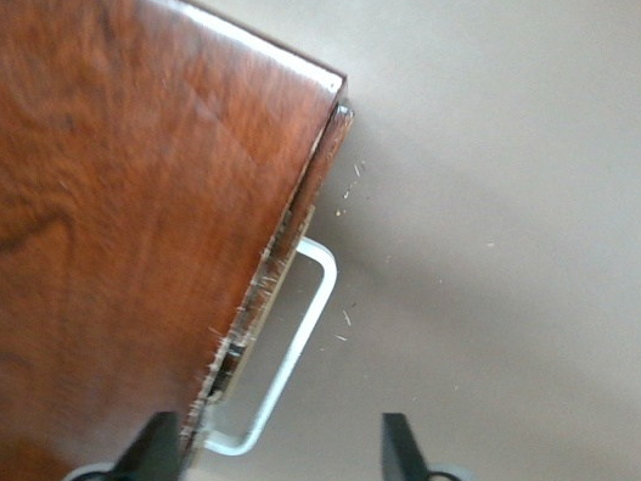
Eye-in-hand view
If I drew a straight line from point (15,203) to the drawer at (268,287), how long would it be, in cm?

13.2 cm.

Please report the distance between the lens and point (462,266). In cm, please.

44.4 cm.

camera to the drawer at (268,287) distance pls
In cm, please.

25.3 cm.

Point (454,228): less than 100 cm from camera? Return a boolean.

True

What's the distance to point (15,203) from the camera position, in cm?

22.8 cm.

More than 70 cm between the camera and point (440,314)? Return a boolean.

False

